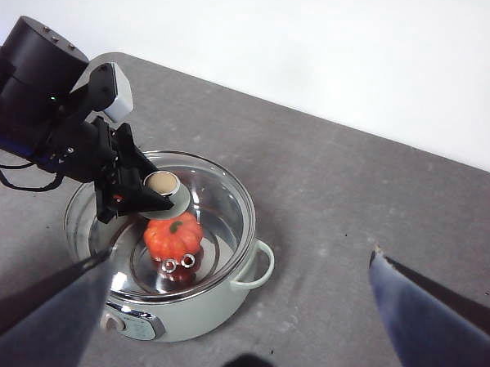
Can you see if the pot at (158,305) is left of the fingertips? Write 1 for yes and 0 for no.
1
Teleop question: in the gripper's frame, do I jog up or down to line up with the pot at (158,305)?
down
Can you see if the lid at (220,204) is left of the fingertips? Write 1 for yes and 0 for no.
1
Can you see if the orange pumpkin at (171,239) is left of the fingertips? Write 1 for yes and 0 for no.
1
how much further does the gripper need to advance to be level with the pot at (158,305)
22.5 cm
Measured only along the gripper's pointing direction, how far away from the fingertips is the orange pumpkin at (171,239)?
33.5 cm
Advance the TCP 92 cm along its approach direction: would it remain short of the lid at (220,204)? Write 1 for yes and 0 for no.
0
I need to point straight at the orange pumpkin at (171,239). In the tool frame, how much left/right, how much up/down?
9.7 cm to the left / 17.7 cm down
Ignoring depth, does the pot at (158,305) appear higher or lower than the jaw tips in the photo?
lower
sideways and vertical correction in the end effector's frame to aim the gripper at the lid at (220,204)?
3.3 cm to the left / 15.7 cm down
